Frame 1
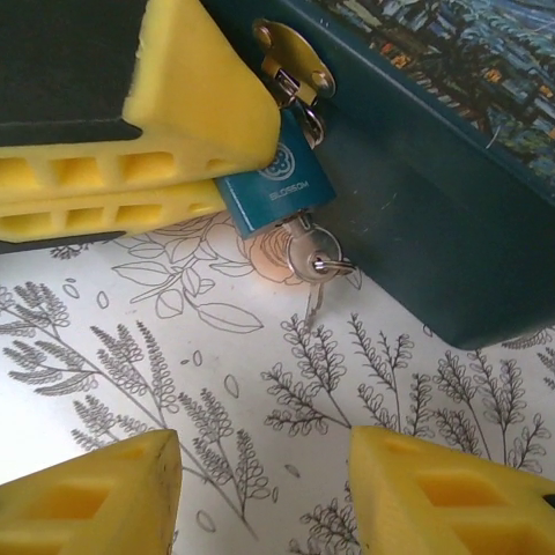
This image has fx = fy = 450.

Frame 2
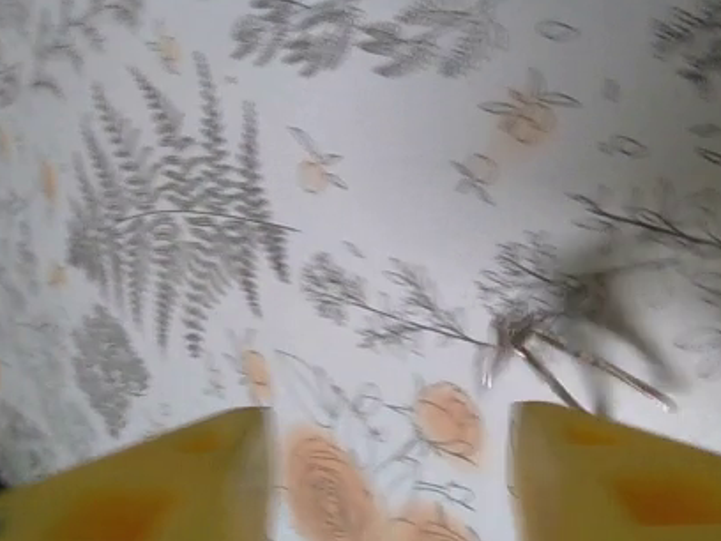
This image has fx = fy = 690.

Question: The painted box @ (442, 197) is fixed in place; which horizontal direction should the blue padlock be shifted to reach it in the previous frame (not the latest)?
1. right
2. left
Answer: 1

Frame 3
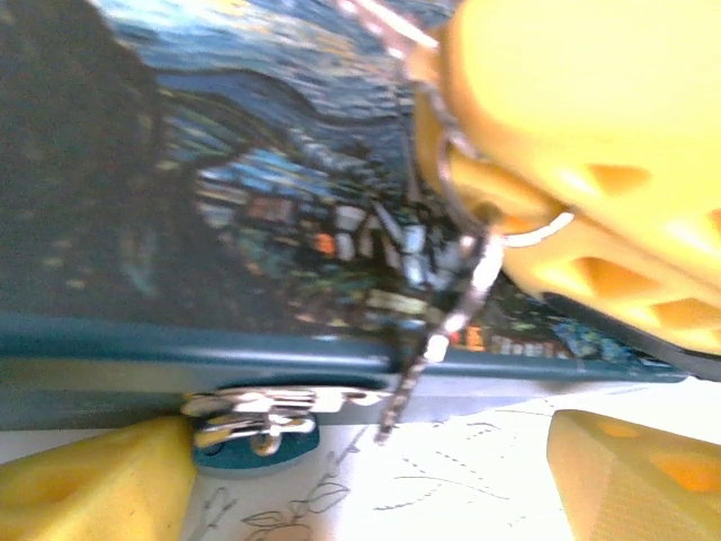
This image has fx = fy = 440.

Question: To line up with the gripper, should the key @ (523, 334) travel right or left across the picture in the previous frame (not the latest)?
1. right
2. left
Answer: 2

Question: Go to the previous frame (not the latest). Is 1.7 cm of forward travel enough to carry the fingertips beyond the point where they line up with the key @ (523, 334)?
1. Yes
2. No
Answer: 2

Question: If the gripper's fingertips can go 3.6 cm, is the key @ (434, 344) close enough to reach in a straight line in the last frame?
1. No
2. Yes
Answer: 1

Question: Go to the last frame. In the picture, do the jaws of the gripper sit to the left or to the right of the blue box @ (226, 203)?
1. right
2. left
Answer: 1

